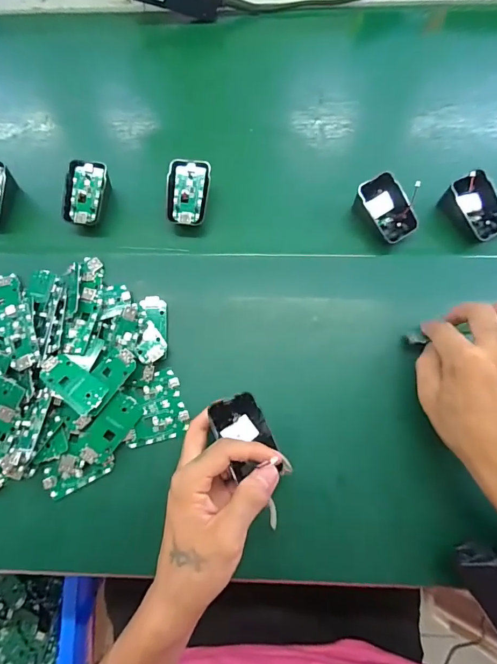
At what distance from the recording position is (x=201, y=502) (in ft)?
0.919

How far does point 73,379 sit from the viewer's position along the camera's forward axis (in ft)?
1.138

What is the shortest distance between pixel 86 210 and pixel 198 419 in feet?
0.856

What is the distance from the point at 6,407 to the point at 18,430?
0.076 feet

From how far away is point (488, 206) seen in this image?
41.5 centimetres

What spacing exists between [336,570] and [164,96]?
0.680 meters

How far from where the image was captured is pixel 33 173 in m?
0.459

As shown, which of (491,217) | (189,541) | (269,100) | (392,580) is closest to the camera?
(189,541)

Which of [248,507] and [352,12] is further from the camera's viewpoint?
[352,12]

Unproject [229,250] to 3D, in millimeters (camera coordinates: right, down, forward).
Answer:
(-40, -166, 767)

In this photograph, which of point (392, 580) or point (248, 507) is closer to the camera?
point (248, 507)

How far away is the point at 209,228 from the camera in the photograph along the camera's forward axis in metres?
0.737

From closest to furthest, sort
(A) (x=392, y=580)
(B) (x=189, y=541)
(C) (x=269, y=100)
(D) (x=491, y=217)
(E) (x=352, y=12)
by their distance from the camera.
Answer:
(B) (x=189, y=541) < (A) (x=392, y=580) < (D) (x=491, y=217) < (E) (x=352, y=12) < (C) (x=269, y=100)

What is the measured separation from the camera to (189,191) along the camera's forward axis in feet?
1.344

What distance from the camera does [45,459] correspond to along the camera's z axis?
345 mm

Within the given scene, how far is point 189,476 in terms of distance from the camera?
0.281m

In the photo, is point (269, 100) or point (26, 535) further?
point (269, 100)

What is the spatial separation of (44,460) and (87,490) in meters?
0.047

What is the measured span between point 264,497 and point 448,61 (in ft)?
2.353

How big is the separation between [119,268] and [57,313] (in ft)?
0.267

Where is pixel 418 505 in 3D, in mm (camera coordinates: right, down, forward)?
(147, 149, 353)

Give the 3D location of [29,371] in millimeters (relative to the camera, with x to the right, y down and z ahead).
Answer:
(-203, 36, 352)

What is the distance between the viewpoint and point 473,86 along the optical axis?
0.637m
